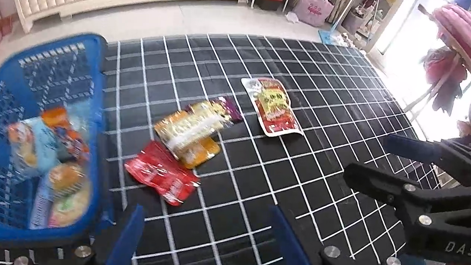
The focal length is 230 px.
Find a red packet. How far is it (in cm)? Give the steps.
Position in the image: (162, 176)
Edges: (139, 153), (187, 198)
Span in pixels = sqrt((187 - 139)**2 + (198 - 153)**2) = 66 px
True span ~ 8.9 cm
Distance = focal length * true span / span in pixels = 230 * 8.9 / 66 = 31.0 cm
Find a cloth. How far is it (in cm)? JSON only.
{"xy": [240, 212], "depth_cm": 28.9}
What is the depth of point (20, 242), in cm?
12.4
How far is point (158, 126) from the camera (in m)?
0.331
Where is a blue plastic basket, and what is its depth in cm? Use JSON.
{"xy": [93, 155], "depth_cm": 17.0}
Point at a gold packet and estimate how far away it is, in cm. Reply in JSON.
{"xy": [191, 129], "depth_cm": 31.9}
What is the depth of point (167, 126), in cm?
31.5
